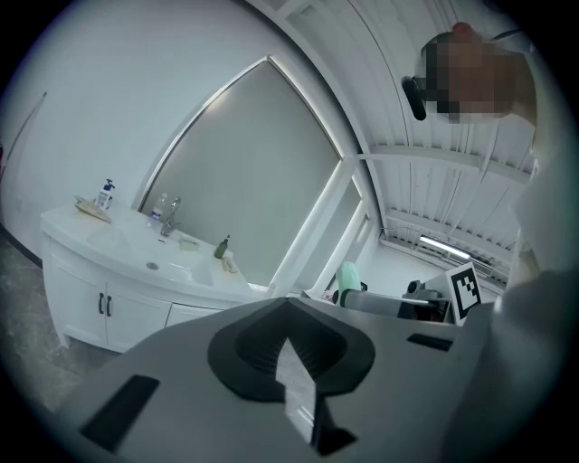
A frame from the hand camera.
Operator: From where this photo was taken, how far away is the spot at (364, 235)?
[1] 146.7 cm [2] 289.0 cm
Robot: 2
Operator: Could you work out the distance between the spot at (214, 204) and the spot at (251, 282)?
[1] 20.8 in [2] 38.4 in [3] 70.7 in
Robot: 2
